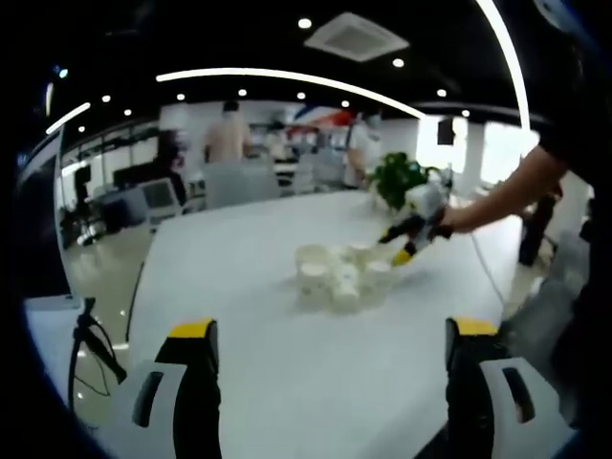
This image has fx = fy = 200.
From where this photo was taken, how far away is pixel (273, 168) (mm)? Answer in JSON.

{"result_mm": 1176}

What is the distance between pixel (442, 194) and the white tabletop at (240, 258), measured point to point (mm)? Answer in JSON.

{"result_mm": 544}

